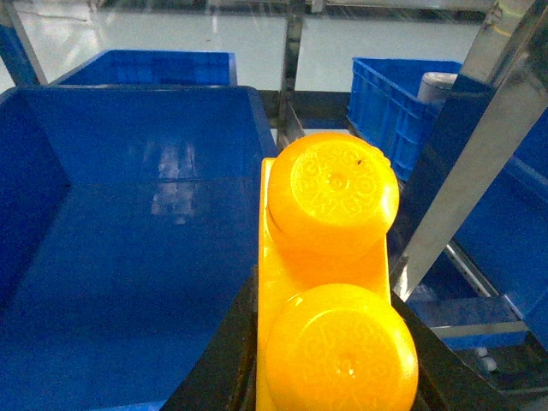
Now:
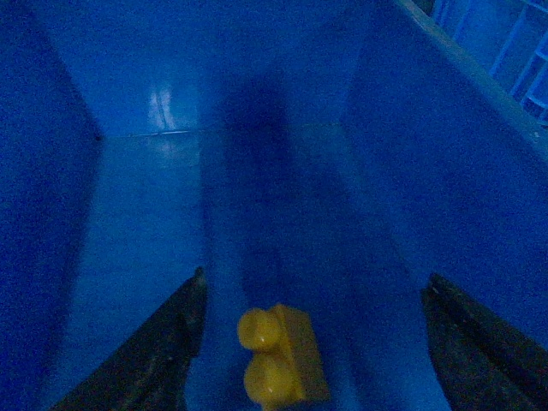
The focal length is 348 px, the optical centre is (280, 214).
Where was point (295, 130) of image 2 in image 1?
[209, 181]
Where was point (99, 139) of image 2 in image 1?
[68, 186]
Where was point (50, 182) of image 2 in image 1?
[24, 205]
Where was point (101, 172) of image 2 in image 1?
[65, 206]
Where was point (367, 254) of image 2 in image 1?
[234, 257]
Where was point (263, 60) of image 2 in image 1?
[180, 134]
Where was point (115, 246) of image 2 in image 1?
[63, 251]
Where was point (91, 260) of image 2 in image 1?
[45, 259]
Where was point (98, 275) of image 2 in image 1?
[48, 267]
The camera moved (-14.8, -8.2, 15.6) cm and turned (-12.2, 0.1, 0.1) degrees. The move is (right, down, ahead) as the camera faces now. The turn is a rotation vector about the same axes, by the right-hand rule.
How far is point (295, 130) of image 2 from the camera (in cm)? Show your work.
In image 1: (209, 181)
Lens distortion: small
Corrected for the turn = (209, 181) rotated by (12.2, -0.1, -0.1) degrees = (205, 104)
Parallax in x = 205 - 295 = -90 px
Pixels from centre = 205 - 280 = -75 px
Depth = (focal length * move right - pixels from centre * move ahead) / parallax = (348 * (-14.8) - (-75) * 15.6) / (-90) = (-5150.4 - (-1170)) / (-90) = -3980.4 / (-90) = 44.2 cm
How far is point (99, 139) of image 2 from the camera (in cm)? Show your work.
In image 1: (68, 186)
Lens distortion: small
Corrected for the turn = (68, 186) rotated by (12.2, -0.1, -0.1) degrees = (58, 109)
Parallax in x = 58 - 99 = -41 px
Pixels from centre = 58 - 280 = -222 px
Depth = (focal length * move right - pixels from centre * move ahead) / parallax = (348 * (-14.8) - (-222) * 15.6) / (-41) = (-5150.4 - (-3463.2)) / (-41) = -1687.2 / (-41) = 41.2 cm
